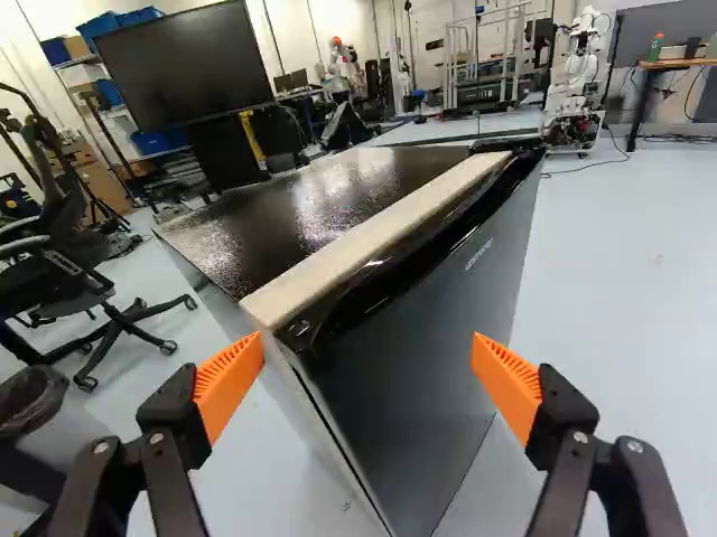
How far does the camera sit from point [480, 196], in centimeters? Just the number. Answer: 31.7
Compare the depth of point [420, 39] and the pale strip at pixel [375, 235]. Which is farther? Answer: point [420, 39]
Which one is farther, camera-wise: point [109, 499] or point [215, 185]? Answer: point [215, 185]
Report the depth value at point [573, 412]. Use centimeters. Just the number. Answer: 11.3
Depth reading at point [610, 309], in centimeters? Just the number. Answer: 110.6
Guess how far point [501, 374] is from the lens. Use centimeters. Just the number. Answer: 14.4
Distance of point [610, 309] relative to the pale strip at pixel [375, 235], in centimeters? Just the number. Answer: 132.3
